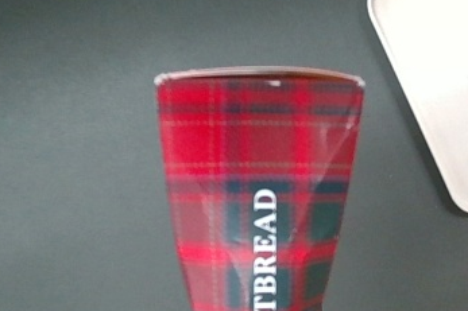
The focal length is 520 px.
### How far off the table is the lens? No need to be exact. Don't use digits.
Fifty-two centimetres

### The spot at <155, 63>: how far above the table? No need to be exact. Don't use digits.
Zero centimetres

